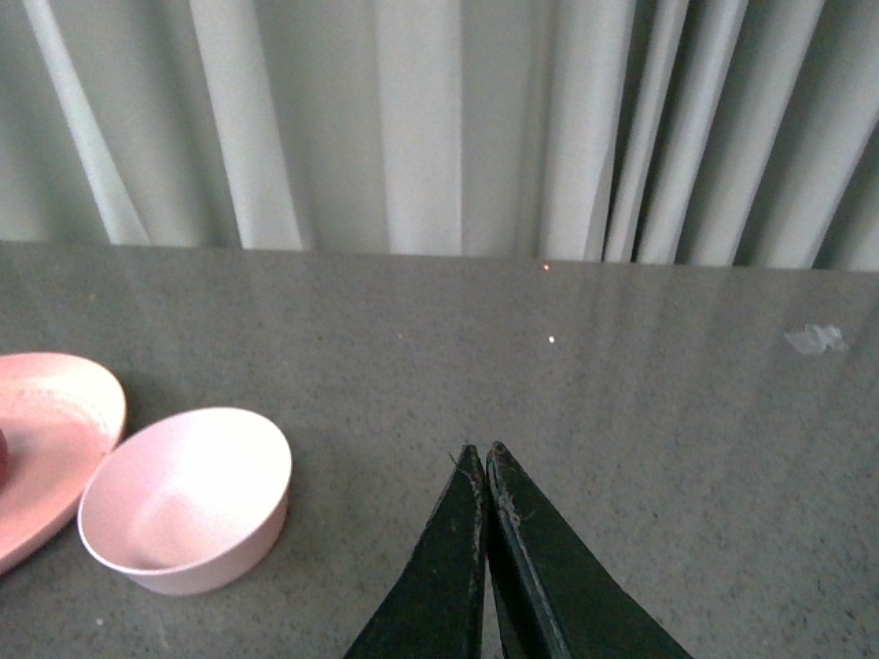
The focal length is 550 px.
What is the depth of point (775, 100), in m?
0.508
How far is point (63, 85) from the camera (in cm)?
56.9
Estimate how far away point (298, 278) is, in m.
0.610
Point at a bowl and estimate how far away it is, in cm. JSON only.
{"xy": [184, 507], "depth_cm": 35.4}
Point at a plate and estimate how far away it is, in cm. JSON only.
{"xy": [62, 401], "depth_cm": 43.4}
